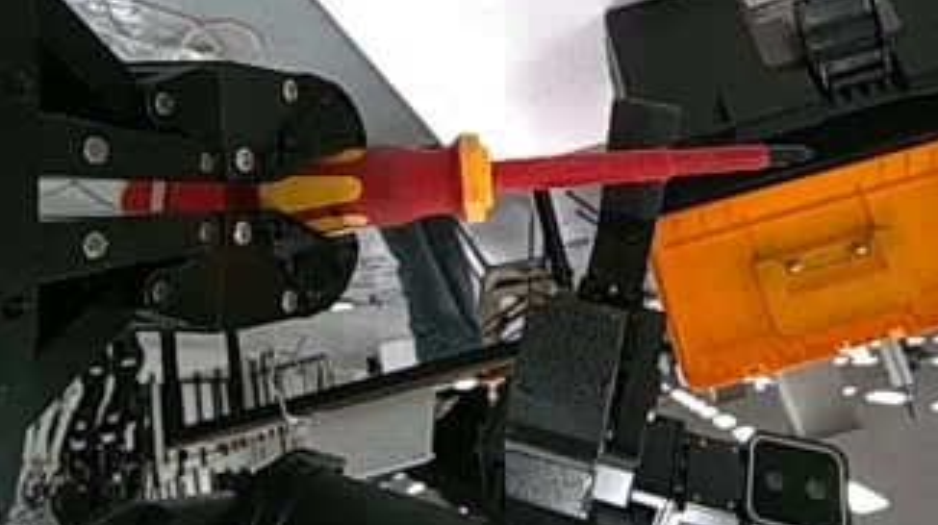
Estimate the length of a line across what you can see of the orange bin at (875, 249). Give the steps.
True size: about 17.0 cm
Opposite edges: (825, 175), (870, 339)
Size in the image = sqrt((870 - 825)^2 + (339 - 175)^2) = 170 px
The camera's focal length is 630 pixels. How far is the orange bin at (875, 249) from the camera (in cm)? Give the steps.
Depth = focal length * true size / size in the image = 630 * 17.0 / 170 = 63.0 cm
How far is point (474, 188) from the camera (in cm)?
17.7
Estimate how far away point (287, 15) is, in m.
1.56
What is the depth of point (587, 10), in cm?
51.3
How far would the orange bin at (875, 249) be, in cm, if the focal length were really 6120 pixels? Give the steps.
Depth = focal length * true size / size in the image = 6120 * 17.0 / 170 = 612.0 cm
